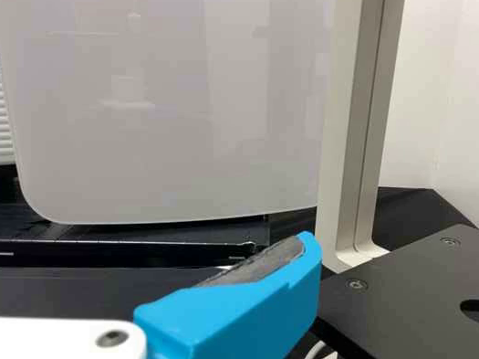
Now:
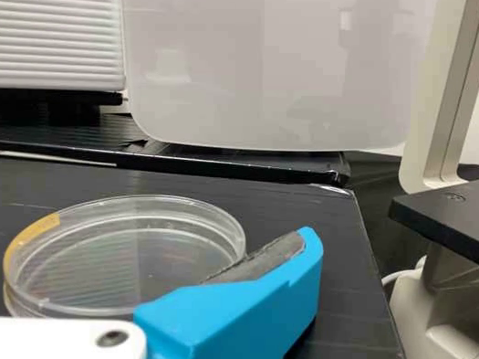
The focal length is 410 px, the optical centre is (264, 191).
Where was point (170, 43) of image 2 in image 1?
[58, 123]
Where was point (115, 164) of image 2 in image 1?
[12, 254]
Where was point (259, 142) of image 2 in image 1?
[173, 214]
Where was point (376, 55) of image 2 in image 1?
[285, 118]
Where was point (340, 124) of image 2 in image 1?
[258, 188]
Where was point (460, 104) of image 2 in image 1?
[362, 175]
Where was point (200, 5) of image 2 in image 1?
[88, 83]
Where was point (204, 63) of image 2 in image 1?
[101, 140]
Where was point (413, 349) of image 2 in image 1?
out of view
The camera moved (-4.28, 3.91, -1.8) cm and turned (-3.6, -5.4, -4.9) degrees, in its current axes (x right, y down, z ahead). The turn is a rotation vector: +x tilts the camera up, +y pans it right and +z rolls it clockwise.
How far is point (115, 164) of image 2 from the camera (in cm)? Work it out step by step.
In image 1: (12, 254)
Lens distortion: small
Without the rotation = (12, 254) rotated by (3.6, 5.4, 4.9) degrees = (61, 206)
Parallax in x = 61 - 115 = -54 px
Pixels from centre = 61 - 264 = -203 px
Depth = (focal length · move right - pixels from centre · move ahead) / parallax = (410 · (-4.28) - (-203) · (-1.8)) / (-54) = (-1754.8 - 365.4) / (-54) = -2120.2 / (-54) = 39.3 cm
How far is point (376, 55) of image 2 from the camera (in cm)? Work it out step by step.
In image 1: (285, 118)
Lens distortion: small
Without the rotation = (285, 118) rotated by (3.6, 5.4, 4.9) degrees = (332, 94)
Parallax in x = 332 - 376 = -44 px
Pixels from centre = 332 - 264 = 68 px
Depth = (focal length · move right - pixels from centre · move ahead) / parallax = (410 · (-4.28) - 68 · (-1.8)) / (-44) = (-1754.8 - (-122.4)) / (-44) = -1632.4 / (-44) = 37.1 cm
